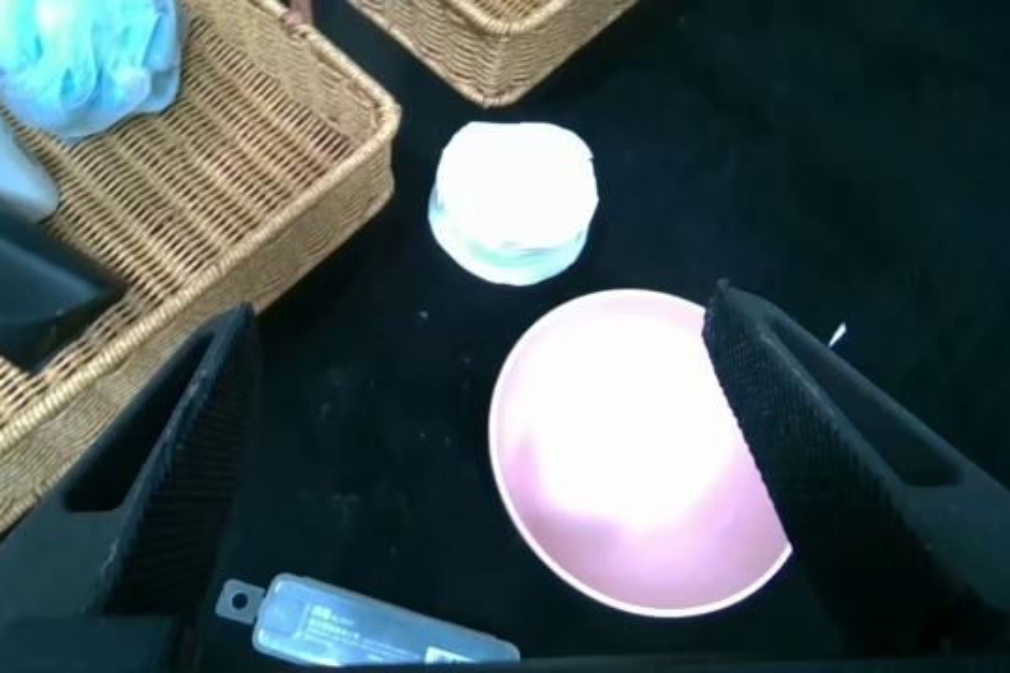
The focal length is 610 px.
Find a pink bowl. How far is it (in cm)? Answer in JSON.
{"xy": [638, 505], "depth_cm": 32.0}
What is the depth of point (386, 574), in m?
0.30
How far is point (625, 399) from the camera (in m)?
0.34
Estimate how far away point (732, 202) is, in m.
0.41
